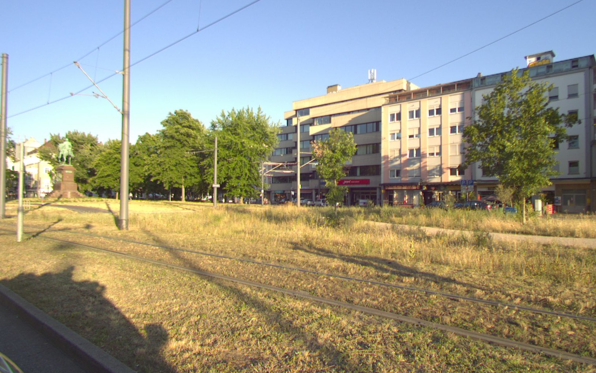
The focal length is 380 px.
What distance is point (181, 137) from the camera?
64359 mm

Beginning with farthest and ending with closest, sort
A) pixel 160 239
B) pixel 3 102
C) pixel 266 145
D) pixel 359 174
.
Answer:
1. pixel 359 174
2. pixel 266 145
3. pixel 3 102
4. pixel 160 239

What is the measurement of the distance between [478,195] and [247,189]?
34.7m

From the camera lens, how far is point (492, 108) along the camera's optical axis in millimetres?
37097

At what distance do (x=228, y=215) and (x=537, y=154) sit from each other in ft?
59.8

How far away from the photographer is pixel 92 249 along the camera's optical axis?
11.1 metres

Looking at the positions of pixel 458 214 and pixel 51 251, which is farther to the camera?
pixel 458 214

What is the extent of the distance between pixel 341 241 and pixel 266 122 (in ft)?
164

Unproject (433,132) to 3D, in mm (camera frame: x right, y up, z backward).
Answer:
(20164, 7827, -55367)

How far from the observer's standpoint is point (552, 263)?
25.4 ft

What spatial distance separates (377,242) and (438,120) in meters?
46.8

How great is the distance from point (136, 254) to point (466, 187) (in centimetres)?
3995

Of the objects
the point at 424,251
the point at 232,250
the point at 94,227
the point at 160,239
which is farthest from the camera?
the point at 94,227

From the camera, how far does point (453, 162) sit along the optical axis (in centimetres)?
5286

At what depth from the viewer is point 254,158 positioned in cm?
6156

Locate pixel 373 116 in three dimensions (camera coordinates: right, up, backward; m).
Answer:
(13.79, 12.41, -68.61)

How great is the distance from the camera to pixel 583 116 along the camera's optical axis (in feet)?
140

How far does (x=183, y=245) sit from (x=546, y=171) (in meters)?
15.4

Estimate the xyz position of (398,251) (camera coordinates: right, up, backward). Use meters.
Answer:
(2.82, -1.76, -10.41)

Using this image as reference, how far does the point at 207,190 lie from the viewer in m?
70.6

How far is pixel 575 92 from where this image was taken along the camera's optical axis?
1705 inches

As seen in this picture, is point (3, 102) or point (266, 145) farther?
point (266, 145)
